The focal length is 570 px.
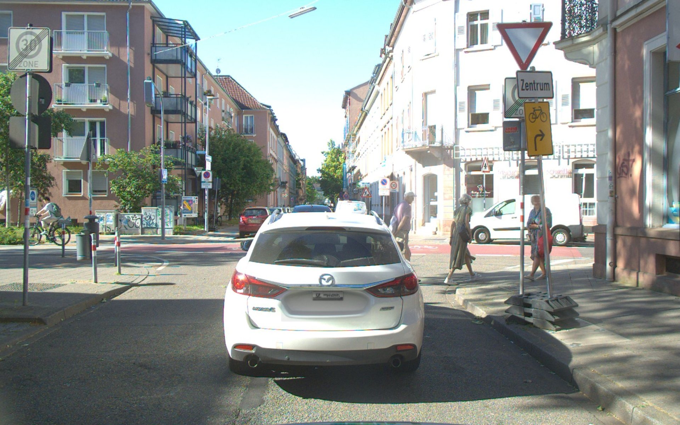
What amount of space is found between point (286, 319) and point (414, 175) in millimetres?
26602

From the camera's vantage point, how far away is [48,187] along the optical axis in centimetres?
2970

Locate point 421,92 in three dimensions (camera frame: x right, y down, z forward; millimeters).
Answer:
(3988, -5799, 29987)

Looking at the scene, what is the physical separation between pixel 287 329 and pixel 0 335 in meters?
4.47

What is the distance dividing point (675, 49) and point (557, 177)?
21.0m

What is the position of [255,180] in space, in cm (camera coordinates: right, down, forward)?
(-677, -204, 4280)

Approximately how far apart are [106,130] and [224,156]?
1060cm

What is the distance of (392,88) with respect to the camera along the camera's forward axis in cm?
4164

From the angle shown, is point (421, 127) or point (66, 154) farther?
point (66, 154)

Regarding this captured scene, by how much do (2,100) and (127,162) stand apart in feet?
21.5

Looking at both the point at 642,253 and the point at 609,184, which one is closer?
the point at 642,253

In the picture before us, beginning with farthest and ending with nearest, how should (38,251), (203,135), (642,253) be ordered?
(203,135), (38,251), (642,253)

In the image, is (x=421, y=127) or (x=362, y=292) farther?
(x=421, y=127)

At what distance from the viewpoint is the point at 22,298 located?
28.9 feet

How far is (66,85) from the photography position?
1233 inches

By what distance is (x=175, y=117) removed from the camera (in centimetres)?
3839

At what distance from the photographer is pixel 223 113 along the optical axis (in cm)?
5834

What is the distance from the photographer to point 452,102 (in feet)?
93.6

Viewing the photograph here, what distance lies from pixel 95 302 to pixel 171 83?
101ft

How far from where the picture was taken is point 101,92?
32272 mm

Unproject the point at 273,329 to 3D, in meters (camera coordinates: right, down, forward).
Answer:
(-0.56, 0.89, 4.46)

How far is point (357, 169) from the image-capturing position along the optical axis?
78.4 metres

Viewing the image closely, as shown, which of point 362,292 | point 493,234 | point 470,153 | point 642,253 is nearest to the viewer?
point 362,292
